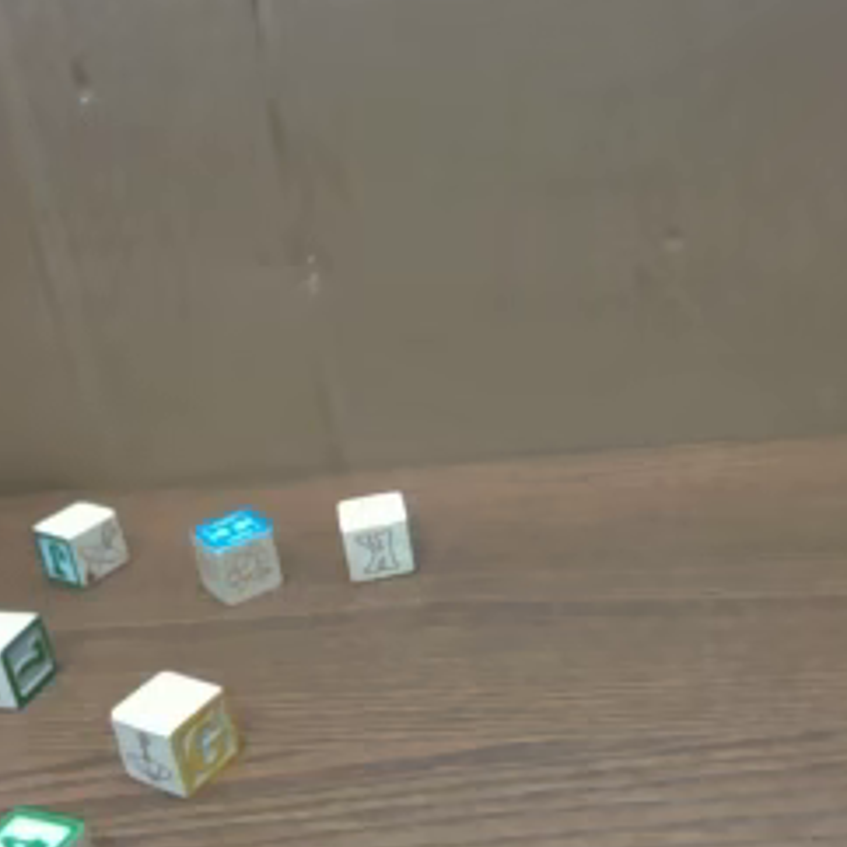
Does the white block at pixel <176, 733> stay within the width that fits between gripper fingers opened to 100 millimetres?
yep

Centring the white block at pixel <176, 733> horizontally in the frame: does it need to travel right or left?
right

